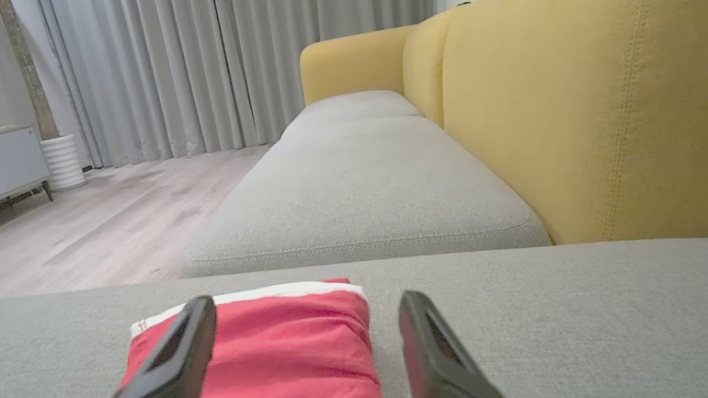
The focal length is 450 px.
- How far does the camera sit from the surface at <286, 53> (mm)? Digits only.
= 3696
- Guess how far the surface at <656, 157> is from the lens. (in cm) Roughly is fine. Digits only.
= 56
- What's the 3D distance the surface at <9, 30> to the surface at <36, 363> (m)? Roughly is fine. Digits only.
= 3.49
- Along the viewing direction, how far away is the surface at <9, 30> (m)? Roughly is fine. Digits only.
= 2.91
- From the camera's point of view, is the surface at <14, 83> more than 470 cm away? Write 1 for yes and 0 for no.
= 0
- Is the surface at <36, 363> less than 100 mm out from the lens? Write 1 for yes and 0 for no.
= 0
